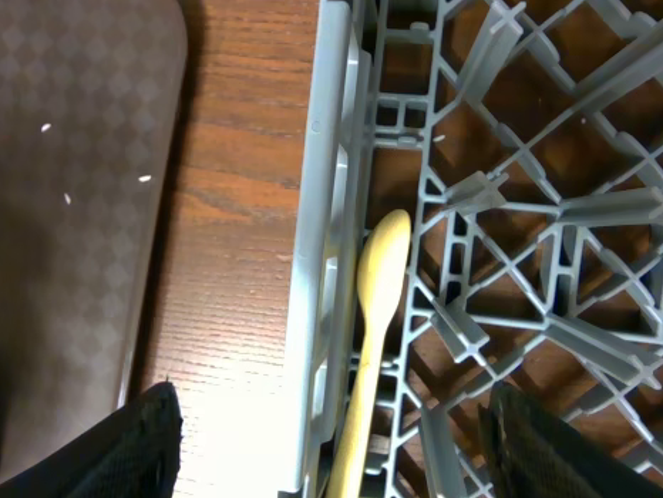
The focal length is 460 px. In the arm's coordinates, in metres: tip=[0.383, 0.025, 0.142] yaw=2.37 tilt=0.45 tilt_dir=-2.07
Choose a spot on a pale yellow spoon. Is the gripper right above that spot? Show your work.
Pale yellow spoon: at (382, 262)
Spot straight below the gripper: (361, 327)
Offset right in the picture: about 0.010 m
Offset up in the picture: about 0.031 m
Picture right, in the arm's axes = (cos(yaw), sin(yaw)) = (cos(2.37), sin(2.37)) = (-0.717, 0.697)
Picture up, in the arm's axes = (-sin(yaw), cos(yaw)) = (-0.697, -0.717)
Move = offset right * picture right + offset up * picture up = 0.010 * (-0.717, 0.697) + 0.031 * (-0.697, -0.717) = (-0.029, -0.015) m
Goal = tip + move = (0.383, 0.025) + (-0.029, -0.015) = (0.354, 0.010) m
Length of the move = sqrt((-0.029)^2 + (-0.015)^2) = 0.033 m
Lined up (within 0.02 m)? 0.033 >= 0.02, so no
